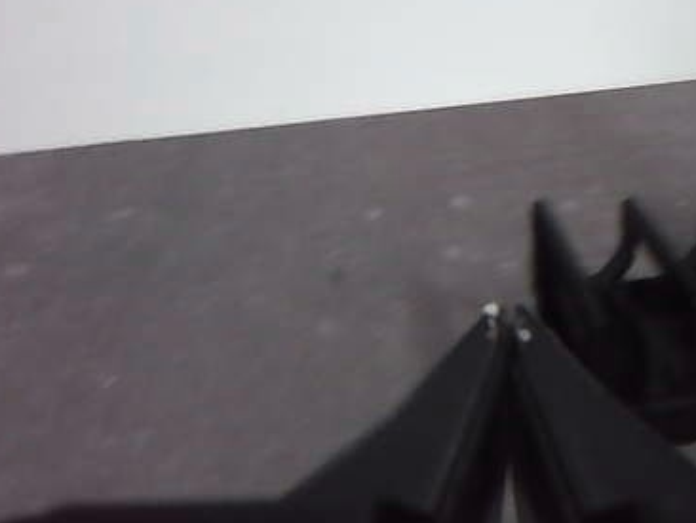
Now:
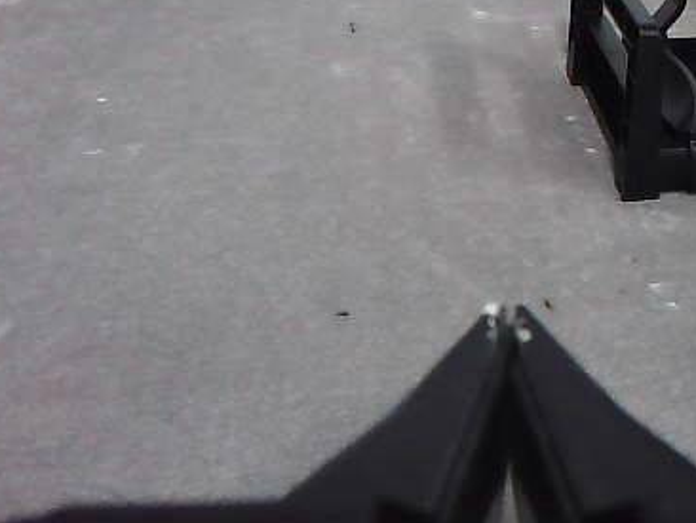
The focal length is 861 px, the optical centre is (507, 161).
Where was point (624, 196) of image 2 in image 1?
hidden
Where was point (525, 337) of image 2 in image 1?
on the gripper
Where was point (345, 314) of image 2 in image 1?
out of view
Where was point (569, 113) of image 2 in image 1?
hidden
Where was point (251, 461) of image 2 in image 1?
out of view
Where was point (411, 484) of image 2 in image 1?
on the gripper
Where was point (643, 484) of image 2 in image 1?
on the gripper
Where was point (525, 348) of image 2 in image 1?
on the gripper
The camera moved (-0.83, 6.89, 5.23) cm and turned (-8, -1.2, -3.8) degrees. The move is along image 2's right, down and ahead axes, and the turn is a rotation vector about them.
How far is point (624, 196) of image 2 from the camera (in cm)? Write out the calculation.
In image 1: hidden, so can't triangulate
Estimated depth ≈ 36.5 cm
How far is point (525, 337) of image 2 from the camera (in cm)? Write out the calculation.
In image 1: it moves with the camera, so can't triangulate
Estimated depth ≈ 11.7 cm
